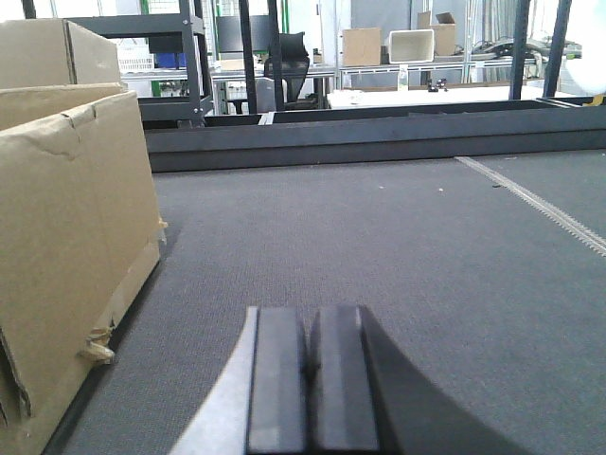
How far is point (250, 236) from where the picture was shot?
593mm

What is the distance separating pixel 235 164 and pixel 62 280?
611mm

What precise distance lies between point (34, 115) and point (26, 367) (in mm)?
318

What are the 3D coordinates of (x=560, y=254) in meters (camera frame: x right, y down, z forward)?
(0.277, 0.046, 0.510)

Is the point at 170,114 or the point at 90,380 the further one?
the point at 170,114

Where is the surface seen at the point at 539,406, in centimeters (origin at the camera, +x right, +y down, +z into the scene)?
(15.6, 12.8, 31.3)

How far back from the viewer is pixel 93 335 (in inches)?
13.93

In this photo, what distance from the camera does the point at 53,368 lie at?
0.296 meters

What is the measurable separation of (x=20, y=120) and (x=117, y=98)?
138 mm

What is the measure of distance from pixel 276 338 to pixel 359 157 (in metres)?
0.835

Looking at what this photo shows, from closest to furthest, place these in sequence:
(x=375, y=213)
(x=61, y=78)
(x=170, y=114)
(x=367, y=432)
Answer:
(x=367, y=432) < (x=375, y=213) < (x=61, y=78) < (x=170, y=114)

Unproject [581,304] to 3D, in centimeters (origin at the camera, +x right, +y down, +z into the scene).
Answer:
(24.6, 8.2, 41.8)

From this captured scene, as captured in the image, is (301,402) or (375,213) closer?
(301,402)

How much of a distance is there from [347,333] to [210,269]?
0.434 metres

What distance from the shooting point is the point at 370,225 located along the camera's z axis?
0.609 meters

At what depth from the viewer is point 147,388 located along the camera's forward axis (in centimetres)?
34.4

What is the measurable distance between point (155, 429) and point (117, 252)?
15.9cm

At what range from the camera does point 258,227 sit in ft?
2.031

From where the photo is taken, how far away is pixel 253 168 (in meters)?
0.904

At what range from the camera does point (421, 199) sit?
0.694 meters

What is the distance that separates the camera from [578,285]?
1.472 ft

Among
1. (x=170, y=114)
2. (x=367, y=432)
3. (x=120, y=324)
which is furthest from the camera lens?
(x=170, y=114)

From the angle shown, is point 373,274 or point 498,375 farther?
point 373,274
